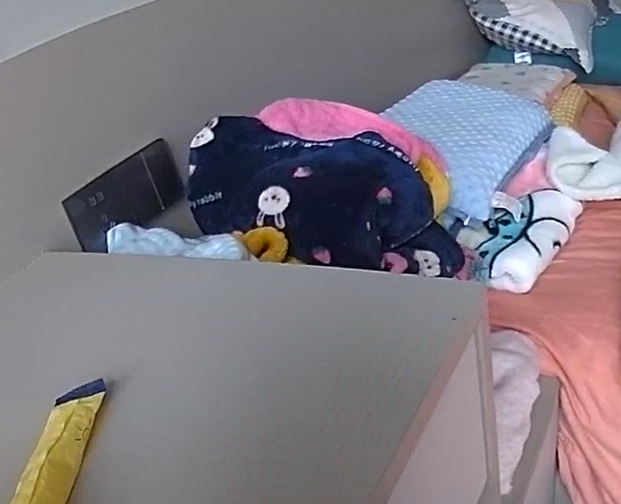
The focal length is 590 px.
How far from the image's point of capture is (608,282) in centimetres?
74.2

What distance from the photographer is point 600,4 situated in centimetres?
170.8

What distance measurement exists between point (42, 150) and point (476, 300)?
0.510 m

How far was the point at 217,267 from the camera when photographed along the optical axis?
1.492 feet

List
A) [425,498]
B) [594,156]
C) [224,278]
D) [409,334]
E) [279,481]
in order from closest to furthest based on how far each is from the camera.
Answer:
[279,481] → [425,498] → [409,334] → [224,278] → [594,156]

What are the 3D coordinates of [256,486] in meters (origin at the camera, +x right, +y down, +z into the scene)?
(-0.028, 0.107, 0.256)

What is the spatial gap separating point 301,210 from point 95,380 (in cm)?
30.2

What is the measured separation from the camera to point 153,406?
12.92 inches

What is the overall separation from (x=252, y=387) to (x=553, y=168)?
755 mm

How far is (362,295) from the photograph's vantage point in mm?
368

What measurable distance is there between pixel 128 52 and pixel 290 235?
33.5cm

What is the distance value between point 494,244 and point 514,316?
4.37 inches

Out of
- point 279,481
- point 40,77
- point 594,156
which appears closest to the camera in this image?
point 279,481

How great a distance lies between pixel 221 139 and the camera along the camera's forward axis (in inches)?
27.73

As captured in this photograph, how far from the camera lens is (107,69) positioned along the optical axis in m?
0.671

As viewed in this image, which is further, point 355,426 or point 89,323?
point 89,323

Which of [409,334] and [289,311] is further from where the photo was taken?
[289,311]

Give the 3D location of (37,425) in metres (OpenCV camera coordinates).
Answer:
(-0.185, 0.102, 0.345)

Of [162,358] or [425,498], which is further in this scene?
[162,358]

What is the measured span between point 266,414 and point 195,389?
0.056m

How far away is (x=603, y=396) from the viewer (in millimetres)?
647

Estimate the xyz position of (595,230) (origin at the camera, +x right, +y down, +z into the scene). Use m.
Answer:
(0.454, -0.049, 0.866)

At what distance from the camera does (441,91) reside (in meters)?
1.091
